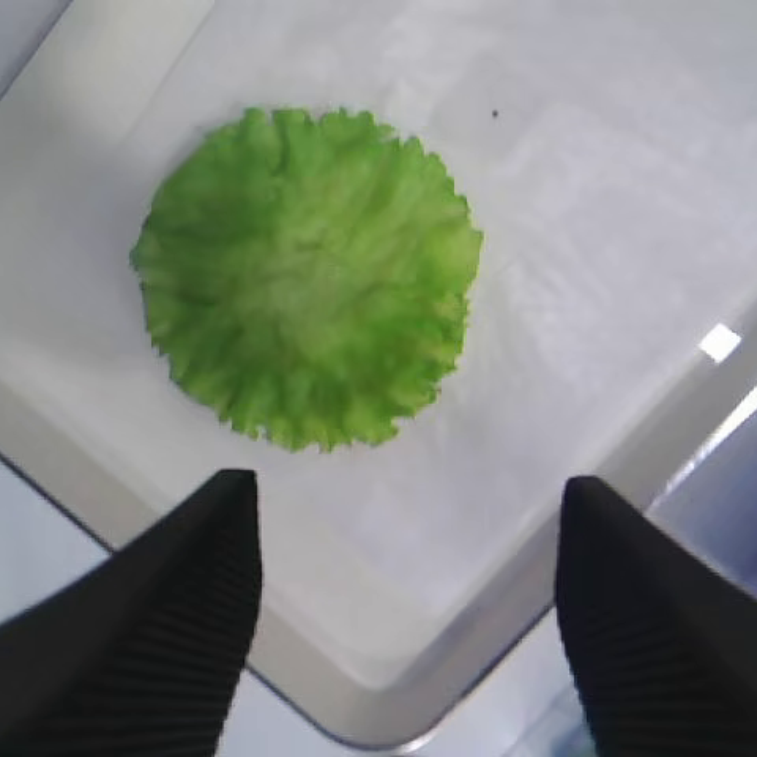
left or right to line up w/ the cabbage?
Left

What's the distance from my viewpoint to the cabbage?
~10.3 inches

